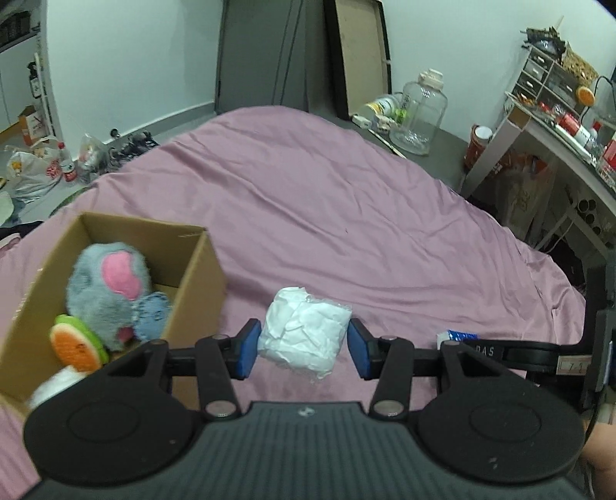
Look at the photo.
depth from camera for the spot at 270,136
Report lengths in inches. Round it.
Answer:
Roughly 20 in.
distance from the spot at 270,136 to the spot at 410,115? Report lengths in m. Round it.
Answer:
About 0.36 m apart.
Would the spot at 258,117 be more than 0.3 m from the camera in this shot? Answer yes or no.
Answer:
yes
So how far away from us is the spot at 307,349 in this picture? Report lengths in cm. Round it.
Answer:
Approximately 13 cm.
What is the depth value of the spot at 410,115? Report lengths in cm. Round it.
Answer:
That's 61 cm.
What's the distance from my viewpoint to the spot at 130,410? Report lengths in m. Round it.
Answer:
The camera is 0.05 m from the spot at 130,410.
